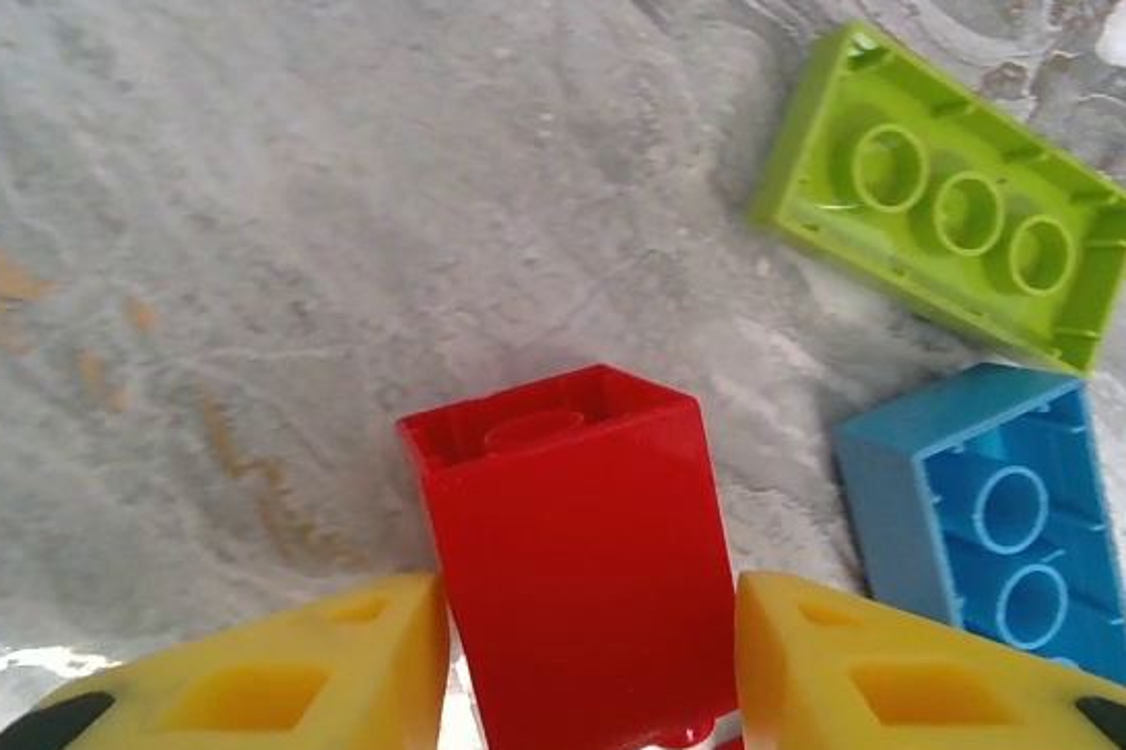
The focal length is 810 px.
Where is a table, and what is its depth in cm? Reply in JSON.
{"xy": [176, 190], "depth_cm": 10.2}
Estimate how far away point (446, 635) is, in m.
0.093
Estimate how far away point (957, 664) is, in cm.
6.8
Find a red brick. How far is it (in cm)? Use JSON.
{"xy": [568, 582], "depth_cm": 8.5}
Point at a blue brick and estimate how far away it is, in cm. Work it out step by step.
Pixel: (990, 520)
Edge pixels: (864, 565), (1107, 519)
Size in the image = sqrt((1107 - 864)^2 + (565 - 519)^2) = 247 px
Physical size: about 3.6 cm
Distance from the camera = focal length * physical size / size in the image = 810 * 3.6 / 247 = 11.8 cm
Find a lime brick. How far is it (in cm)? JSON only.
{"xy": [951, 198], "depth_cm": 12.7}
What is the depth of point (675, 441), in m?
0.087
